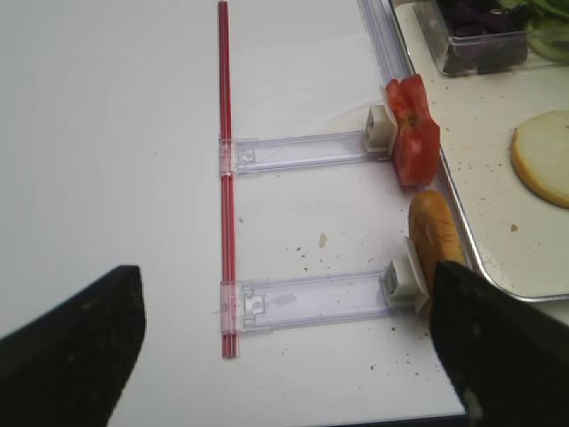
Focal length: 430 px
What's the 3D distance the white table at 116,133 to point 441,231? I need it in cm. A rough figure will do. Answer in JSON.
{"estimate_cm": 29}
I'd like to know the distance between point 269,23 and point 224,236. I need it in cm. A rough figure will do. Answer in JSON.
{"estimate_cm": 25}
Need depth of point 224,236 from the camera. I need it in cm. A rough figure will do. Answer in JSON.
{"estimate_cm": 34}
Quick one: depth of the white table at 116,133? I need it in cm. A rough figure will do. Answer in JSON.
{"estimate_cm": 39}
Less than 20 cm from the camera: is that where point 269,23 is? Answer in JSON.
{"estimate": false}
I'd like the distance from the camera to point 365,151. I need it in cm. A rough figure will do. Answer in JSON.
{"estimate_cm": 38}
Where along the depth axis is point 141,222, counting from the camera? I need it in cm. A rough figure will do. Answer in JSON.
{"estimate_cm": 35}
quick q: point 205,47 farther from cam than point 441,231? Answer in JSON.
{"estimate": true}
